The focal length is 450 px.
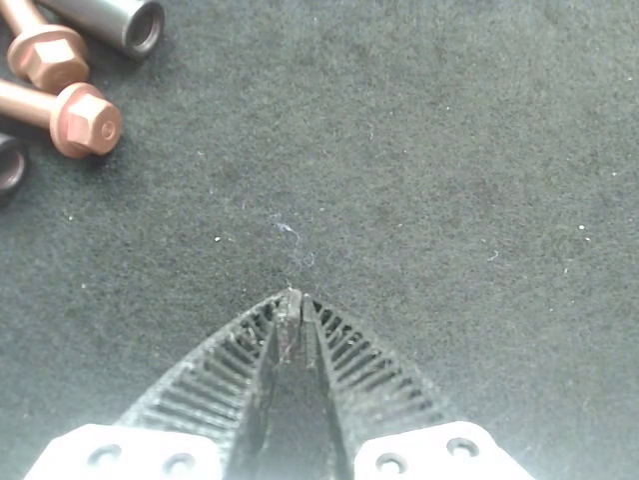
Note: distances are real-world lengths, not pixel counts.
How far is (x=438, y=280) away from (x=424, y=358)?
28mm

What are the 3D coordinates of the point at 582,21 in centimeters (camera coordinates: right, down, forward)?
(10.3, -8.1, 17.4)

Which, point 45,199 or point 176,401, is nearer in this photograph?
point 176,401

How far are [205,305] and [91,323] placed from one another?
3.9cm

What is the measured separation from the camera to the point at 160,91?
16.6 centimetres

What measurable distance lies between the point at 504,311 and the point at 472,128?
68 millimetres

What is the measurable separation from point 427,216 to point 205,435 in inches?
4.38

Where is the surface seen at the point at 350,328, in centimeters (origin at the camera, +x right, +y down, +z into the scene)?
(0.9, 2.4, 11.6)

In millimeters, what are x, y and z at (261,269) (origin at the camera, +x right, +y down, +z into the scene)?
(-19, 13, 160)

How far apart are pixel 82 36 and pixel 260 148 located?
7.4 cm

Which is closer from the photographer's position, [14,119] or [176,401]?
[176,401]

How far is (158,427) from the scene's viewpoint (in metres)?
0.084

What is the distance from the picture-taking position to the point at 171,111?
0.165 m

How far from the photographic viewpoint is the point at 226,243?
0.161m

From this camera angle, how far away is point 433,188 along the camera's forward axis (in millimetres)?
166

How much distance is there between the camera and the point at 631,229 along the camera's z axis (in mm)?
167

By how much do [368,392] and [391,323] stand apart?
6.9cm

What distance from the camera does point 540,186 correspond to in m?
0.168

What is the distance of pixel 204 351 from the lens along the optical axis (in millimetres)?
103

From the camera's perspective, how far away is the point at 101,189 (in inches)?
6.34

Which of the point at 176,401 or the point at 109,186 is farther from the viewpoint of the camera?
the point at 109,186
